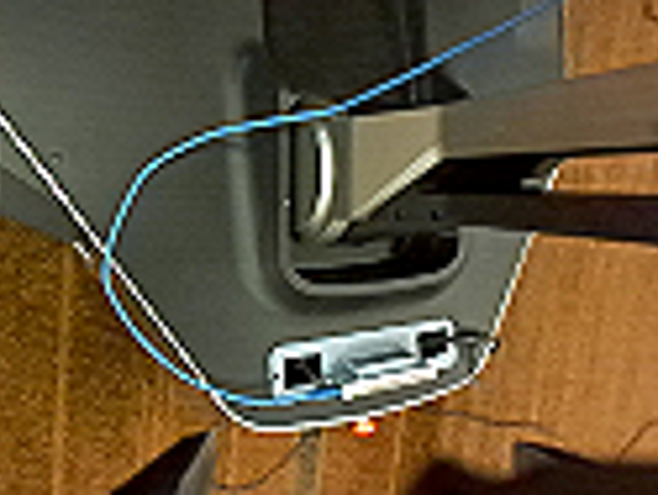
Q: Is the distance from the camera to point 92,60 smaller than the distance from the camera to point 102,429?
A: yes
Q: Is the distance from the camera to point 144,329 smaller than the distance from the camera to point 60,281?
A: yes
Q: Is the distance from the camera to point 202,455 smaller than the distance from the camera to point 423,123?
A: yes
